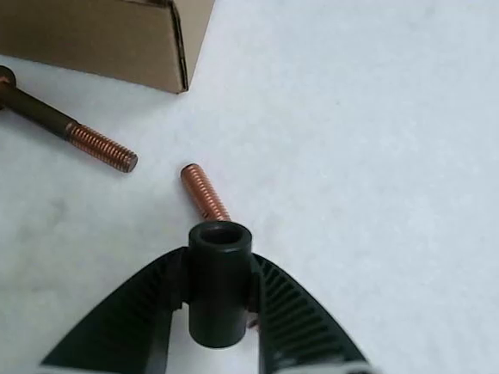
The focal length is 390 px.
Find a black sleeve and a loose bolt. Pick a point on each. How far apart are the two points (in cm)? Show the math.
Black sleeve: pixel (219, 292), depth ≈ 12.1 cm
Loose bolt: pixel (204, 191), depth ≈ 15.5 cm
Gap across the image ≈ 3.4 cm
Depth gap = 15.5 − 12.1 = 3.4 cm
Distance = √(gap across the image² + depth gap²) = √(3.4² + 3.4²) = 4.8 cm
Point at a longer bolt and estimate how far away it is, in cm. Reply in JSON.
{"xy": [61, 119], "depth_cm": 15.7}
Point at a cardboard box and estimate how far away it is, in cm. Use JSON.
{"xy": [120, 38], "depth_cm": 14.4}
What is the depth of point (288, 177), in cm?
16.5
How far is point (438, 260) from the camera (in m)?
0.158
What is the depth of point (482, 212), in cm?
16.3
